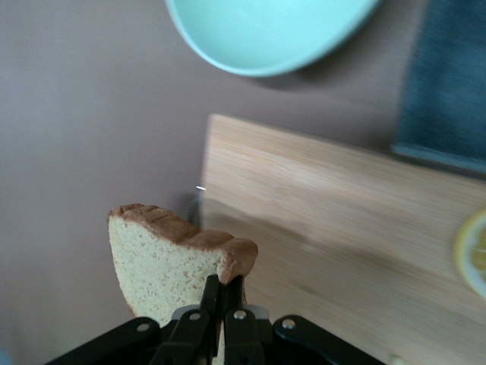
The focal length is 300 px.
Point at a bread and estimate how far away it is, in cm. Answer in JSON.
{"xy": [164, 258], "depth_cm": 18.0}
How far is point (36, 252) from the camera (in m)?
0.507
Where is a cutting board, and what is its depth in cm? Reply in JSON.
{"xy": [353, 227], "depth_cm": 18.7}
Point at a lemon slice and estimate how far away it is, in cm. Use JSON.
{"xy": [469, 250], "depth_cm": 15.4}
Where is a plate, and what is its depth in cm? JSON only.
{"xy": [255, 38], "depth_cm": 18.1}
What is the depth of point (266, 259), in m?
0.229
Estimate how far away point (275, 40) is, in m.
0.176
